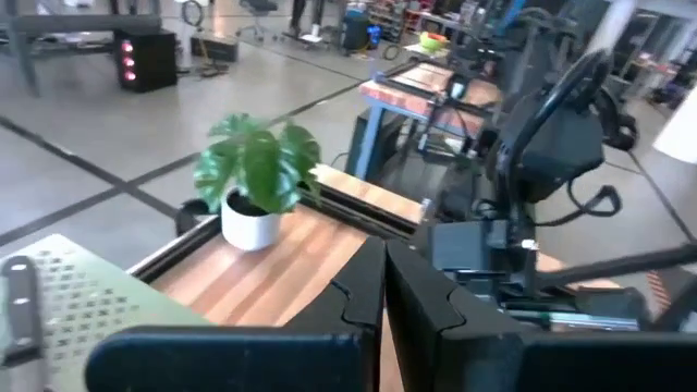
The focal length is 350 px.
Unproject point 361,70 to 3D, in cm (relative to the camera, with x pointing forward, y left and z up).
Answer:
(524.2, -15.6, 191.6)

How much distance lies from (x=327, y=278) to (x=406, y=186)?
6.337ft

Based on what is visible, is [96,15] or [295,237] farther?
[96,15]

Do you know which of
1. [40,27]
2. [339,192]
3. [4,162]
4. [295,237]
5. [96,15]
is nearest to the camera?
[295,237]

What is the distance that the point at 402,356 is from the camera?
0.275ft

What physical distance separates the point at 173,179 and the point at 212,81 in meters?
2.067

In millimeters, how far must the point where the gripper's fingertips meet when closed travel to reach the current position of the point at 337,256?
533

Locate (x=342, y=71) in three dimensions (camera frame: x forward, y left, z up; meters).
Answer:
(5.206, 0.119, 1.887)

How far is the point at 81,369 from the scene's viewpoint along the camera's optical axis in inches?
9.99

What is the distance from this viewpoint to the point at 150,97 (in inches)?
128.26

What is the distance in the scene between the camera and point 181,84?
3.677 metres

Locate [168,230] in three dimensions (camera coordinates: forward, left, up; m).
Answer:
(1.881, 0.979, -0.169)

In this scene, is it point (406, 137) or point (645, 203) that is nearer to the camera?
point (406, 137)

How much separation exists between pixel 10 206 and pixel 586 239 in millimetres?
3544

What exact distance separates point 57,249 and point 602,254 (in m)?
2.919

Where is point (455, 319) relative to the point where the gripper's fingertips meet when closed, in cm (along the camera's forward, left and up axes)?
(-4.9, -0.8, -0.2)

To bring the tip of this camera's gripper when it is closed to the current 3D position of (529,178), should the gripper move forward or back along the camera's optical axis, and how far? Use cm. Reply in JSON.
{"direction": "forward", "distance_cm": 14.5}

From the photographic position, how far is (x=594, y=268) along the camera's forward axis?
1.802ft

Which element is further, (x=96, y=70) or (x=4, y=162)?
(x=96, y=70)

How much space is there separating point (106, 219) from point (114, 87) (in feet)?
6.696

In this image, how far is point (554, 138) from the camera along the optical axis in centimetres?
24.5

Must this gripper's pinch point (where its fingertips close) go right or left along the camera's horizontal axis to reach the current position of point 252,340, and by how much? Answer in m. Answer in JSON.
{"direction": "left", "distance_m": 0.020}

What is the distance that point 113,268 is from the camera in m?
0.332

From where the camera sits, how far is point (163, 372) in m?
0.036

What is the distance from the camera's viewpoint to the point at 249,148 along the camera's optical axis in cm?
46.2

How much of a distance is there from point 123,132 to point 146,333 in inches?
124.46

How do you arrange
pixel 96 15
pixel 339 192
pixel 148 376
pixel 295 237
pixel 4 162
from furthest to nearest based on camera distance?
1. pixel 96 15
2. pixel 4 162
3. pixel 339 192
4. pixel 295 237
5. pixel 148 376
